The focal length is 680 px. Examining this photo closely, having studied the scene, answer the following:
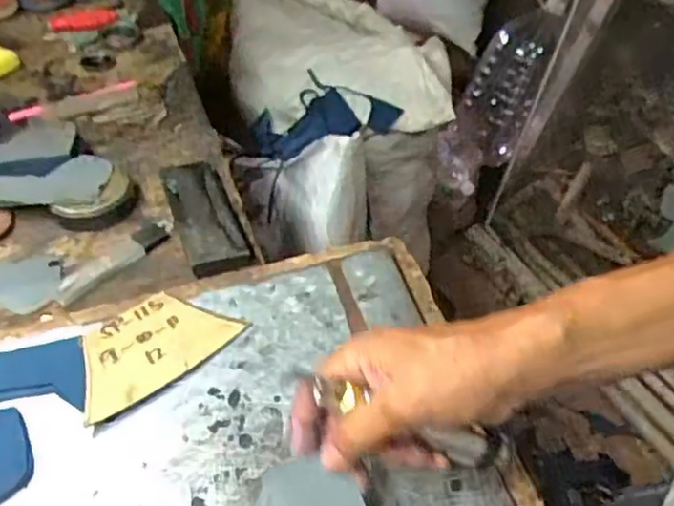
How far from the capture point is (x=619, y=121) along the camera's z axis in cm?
165.1

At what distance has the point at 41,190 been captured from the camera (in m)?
0.625

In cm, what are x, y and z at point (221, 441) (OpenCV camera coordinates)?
(-7.6, 12.3, 44.6)

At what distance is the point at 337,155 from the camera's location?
3.085ft

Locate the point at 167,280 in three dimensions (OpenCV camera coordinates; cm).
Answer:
(-14.6, 2.3, 58.5)

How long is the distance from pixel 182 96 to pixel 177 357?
452 mm

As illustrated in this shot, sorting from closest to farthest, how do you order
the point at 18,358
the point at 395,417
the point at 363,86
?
the point at 395,417 < the point at 18,358 < the point at 363,86

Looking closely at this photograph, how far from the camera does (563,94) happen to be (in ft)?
5.557

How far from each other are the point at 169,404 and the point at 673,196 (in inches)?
59.05

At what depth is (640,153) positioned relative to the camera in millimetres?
1635

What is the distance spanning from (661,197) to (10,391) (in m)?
1.559

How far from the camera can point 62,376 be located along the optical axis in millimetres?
474

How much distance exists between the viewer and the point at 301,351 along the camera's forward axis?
49.1 centimetres

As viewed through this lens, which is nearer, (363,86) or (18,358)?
(18,358)

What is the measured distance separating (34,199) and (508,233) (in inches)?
58.41

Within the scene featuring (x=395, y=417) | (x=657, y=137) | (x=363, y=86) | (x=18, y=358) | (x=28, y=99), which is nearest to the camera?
(x=395, y=417)

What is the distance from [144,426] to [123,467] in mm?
30

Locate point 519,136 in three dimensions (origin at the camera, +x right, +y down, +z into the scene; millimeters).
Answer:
(473, -302, 1760)

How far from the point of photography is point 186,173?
0.669 metres

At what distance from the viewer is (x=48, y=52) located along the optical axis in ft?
2.946

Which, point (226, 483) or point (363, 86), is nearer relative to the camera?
point (226, 483)

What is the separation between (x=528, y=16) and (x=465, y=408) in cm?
148.9

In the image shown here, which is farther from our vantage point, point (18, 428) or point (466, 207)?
point (466, 207)
